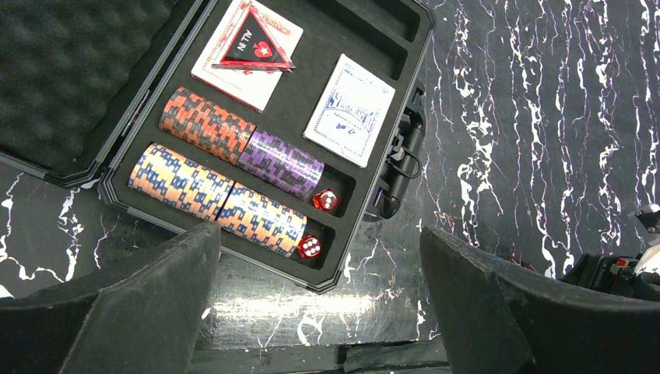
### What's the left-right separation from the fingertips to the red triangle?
5.8 cm left

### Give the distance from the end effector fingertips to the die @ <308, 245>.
15.7 cm

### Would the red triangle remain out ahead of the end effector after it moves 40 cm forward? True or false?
False

